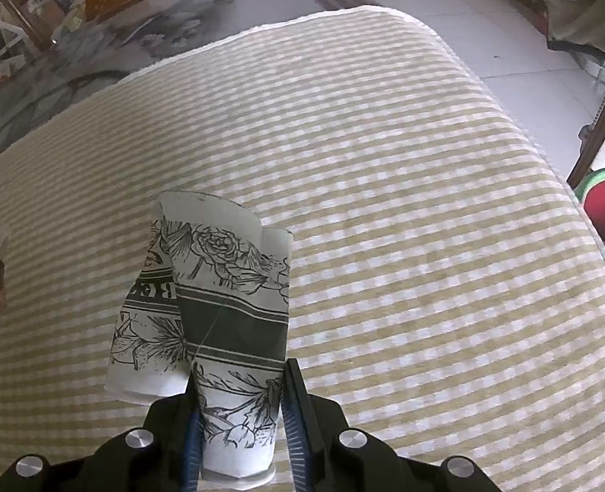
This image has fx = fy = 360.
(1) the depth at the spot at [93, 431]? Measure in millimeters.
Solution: 155
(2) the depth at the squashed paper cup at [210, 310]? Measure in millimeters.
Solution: 96
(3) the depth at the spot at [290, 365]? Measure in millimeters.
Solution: 102
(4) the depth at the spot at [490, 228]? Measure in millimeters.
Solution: 177
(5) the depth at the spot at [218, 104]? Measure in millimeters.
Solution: 259
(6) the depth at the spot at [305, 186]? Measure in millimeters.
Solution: 207
